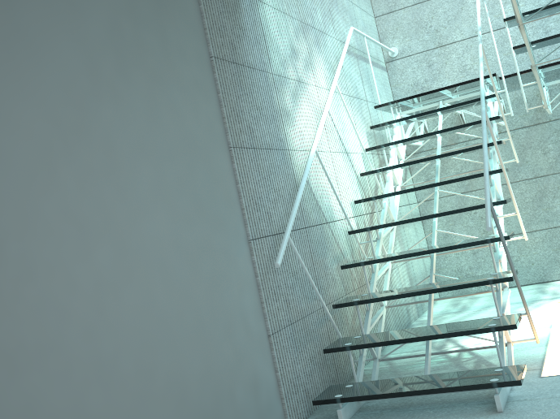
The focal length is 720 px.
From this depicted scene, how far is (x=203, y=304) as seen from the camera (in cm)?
262

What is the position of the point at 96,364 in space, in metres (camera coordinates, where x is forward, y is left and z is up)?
(2.03, 0.52, -0.43)

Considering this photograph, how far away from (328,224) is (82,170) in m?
2.03

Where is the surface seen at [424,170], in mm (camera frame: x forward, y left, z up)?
(6014, -1198, 330)

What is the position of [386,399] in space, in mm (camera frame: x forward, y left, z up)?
(3130, -450, -802)

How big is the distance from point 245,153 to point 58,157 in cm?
124

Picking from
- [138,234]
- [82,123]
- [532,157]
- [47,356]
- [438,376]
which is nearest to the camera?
[47,356]

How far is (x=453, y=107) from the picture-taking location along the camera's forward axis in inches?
180

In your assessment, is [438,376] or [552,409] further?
[438,376]

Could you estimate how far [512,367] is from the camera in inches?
115

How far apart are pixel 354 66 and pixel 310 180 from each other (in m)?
1.63

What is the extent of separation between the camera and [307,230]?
366cm

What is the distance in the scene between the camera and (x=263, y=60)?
11.8 ft

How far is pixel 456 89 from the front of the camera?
4926 millimetres

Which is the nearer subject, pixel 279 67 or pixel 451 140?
pixel 279 67

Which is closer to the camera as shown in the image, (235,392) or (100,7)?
(100,7)

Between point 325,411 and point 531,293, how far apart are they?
8.67ft

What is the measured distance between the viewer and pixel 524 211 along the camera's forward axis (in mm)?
5735

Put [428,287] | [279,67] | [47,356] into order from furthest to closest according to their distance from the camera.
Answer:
[279,67], [428,287], [47,356]

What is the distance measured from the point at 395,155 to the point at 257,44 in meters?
1.60

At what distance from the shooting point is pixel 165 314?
2389 mm

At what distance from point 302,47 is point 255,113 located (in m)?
1.00

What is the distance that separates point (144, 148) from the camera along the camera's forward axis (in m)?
2.47
